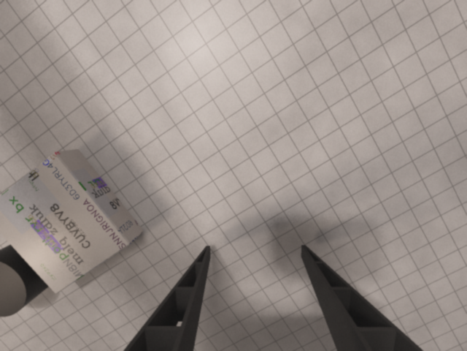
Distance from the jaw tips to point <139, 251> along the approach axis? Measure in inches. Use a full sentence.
Point <139, 251> lies ahead of the gripper tips, along the gripper axis, by 0.4 inches.
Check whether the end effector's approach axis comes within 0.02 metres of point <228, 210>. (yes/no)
No
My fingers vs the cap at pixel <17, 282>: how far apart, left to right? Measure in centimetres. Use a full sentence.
To line the gripper up with the cap at pixel <17, 282>, it needs to move 17.2 centimetres left.
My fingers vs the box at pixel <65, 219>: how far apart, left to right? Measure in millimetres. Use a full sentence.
The TCP must translate sideways to align with the box at pixel <65, 219>, by 133 millimetres left.
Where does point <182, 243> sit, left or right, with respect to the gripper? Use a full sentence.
To grasp point <182, 243>, the jaws have to slide left.
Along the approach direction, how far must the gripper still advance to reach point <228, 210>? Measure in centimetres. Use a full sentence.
Along the gripper's pointing direction, point <228, 210> lies ahead of the fingertips by 1.1 centimetres.
